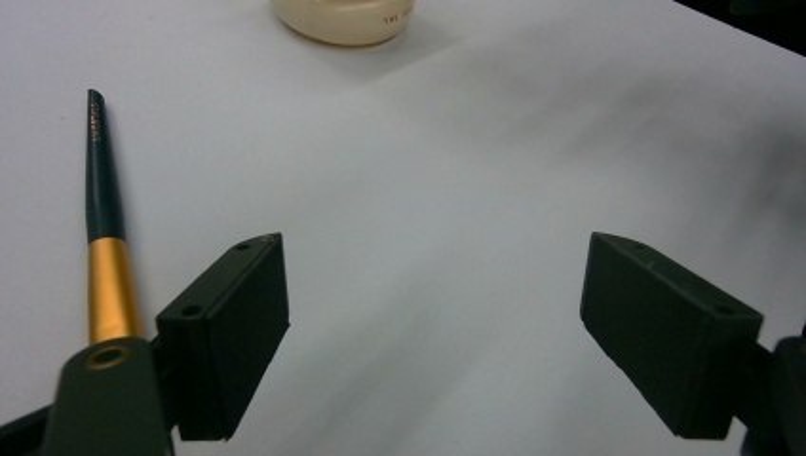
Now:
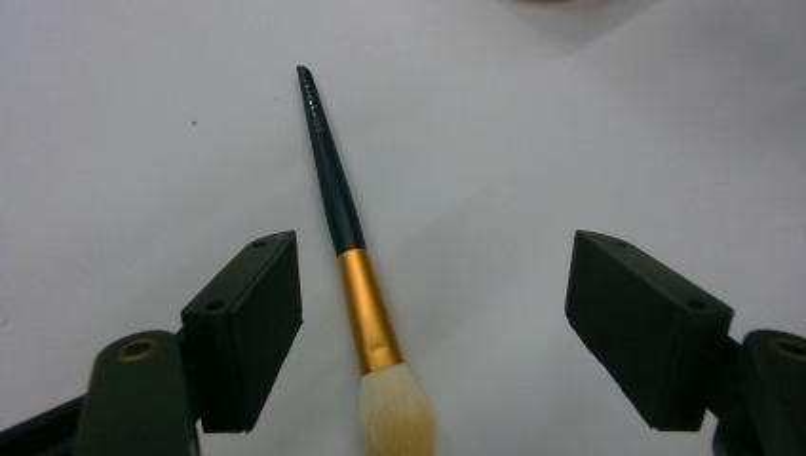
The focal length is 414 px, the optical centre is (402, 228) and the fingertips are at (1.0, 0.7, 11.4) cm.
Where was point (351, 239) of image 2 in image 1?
[104, 231]
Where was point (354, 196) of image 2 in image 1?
[127, 196]
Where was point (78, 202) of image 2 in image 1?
out of view
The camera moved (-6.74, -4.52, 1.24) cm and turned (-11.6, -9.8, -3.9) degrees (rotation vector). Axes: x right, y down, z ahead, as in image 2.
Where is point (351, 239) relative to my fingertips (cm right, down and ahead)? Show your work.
Same point in image 1: (104, 231)
Lens distortion: small
Without the rotation = (104, 231) rotated by (11.6, 9.8, 3.9) degrees = (199, 133)
Parallax in x = 199 - 351 = -152 px
Pixels from centre = 199 - 402 = -203 px
Depth = (focal length * move right - pixels from centre * move ahead) / parallax = (414 * (-6.74) - (-203) * 1.24) / (-152) = (-2790.36 - (-251.72)) / (-152) = -2538.64 / (-152) = 16.7 cm
Right of the camera = (x - centre x) * depth / focal length = (351 - 402) * 16.7 / 414 = -2.1 cm
Down from the camera = (y - centre y) * depth / focal length = (239 - 228) * 16.7 / 414 = 0.4 cm
From the fingertips = (right, down, depth) - fingertips = (-2.1, 0.4, 16.7) - (1.0, 0.7, 11.4) = (-3.1, -0.3, 5.3) cm
Between the fingers? no
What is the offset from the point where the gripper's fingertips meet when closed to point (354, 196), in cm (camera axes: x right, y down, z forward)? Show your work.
Same point in image 1: (127, 196)
Lens distortion: small
Without the rotation = (127, 196) rotated by (11.6, 9.8, 3.9) degrees = (217, 100)
Parallax in x = 217 - 354 = -137 px
Pixels from centre = 217 - 402 = -185 px
Depth = (focal length * move right - pixels from centre * move ahead) / parallax = (414 * (-6.74) - (-185) * 1.24) / (-137) = (-2790.36 - (-229.4)) / (-137) = -2560.96 / (-137) = 18.7 cm
Right of the camera = (x - centre x) * depth / focal length = (354 - 402) * 18.7 / 414 = -2.2 cm
Down from the camera = (y - centre y) * depth / focal length = (196 - 228) * 18.7 / 414 = -1.4 cm
From the fingertips = (right, down, depth) - fingertips = (-2.2, -1.4, 18.7) - (1.0, 0.7, 11.4) = (-3.2, -2.1, 7.3) cm
Between the fingers? no
